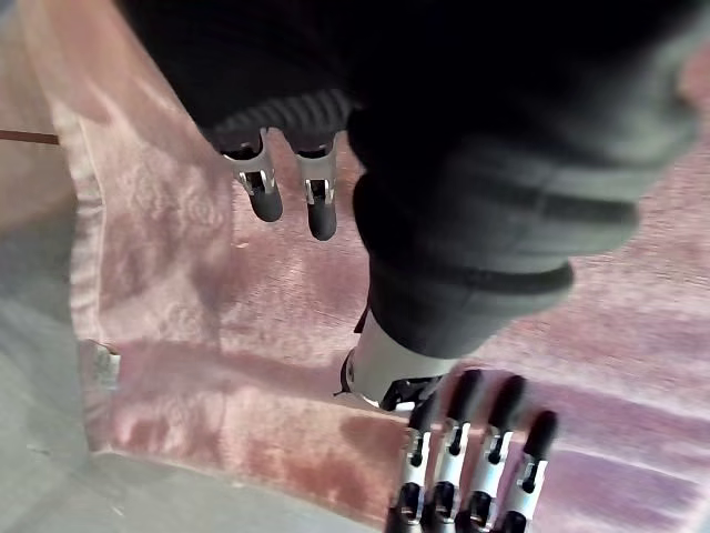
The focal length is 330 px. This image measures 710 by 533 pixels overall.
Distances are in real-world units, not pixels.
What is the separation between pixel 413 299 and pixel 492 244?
2.2cm

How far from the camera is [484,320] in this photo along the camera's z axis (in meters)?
0.081

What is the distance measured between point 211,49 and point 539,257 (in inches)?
3.04

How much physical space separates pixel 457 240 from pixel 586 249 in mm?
28

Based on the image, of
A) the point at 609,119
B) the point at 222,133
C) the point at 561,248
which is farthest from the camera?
the point at 222,133

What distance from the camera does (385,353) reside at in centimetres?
10.9

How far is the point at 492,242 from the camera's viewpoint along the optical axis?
0.062 m

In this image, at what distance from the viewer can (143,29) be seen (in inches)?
2.42

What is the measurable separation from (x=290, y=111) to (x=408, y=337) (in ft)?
0.215

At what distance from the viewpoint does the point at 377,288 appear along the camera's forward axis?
8.6cm

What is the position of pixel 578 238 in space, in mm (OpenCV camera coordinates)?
(39, -7, 61)

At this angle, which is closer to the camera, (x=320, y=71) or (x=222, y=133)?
(x=320, y=71)

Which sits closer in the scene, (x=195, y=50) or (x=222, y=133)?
(x=195, y=50)

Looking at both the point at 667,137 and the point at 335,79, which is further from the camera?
the point at 335,79

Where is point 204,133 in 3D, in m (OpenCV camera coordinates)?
(-0.045, -0.040, 0.093)

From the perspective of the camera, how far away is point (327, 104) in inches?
3.05

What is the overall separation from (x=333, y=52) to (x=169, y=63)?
37 millimetres

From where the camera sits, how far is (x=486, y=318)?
0.261ft

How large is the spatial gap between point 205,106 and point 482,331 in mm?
88

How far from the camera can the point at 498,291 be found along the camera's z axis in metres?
0.070

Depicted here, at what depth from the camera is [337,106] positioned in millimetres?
76

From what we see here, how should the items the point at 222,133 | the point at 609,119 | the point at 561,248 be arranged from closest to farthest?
the point at 609,119 → the point at 561,248 → the point at 222,133

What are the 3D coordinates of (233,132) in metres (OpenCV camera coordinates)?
(-0.036, -0.040, 0.092)
